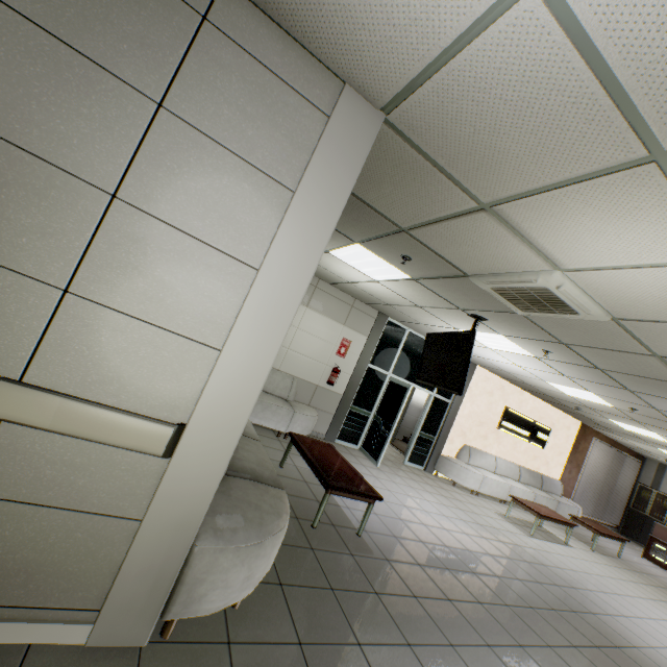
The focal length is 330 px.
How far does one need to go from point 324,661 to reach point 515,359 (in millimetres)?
6116

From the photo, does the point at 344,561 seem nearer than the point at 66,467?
No

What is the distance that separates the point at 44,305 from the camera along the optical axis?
1490 mm

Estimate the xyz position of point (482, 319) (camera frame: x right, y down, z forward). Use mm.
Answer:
(2267, -215, 5090)

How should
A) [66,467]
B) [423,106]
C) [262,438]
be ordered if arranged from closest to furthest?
[66,467] < [423,106] < [262,438]

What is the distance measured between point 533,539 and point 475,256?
711 centimetres

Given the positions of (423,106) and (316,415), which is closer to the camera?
(423,106)

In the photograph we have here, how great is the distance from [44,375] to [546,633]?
5302 millimetres

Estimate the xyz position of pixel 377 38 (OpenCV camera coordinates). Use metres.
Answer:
(0.21, -1.39, 1.57)

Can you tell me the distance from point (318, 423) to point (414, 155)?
6.46m

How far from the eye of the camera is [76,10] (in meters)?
1.42

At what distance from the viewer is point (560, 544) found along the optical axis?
25.4ft

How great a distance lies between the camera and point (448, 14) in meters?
1.35

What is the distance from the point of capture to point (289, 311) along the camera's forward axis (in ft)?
6.29

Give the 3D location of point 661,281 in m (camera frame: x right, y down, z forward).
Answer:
(2.37, -0.37, 2.41)

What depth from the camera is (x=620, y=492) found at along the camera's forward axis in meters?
13.3

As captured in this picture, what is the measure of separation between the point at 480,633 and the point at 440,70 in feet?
14.8

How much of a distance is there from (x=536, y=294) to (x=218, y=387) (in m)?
3.15

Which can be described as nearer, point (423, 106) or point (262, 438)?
point (423, 106)

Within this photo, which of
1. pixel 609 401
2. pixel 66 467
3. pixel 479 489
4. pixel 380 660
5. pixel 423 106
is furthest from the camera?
pixel 479 489

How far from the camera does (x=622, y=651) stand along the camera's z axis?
403 cm

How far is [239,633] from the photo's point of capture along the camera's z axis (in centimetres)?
211

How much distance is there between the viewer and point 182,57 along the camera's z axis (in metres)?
1.60
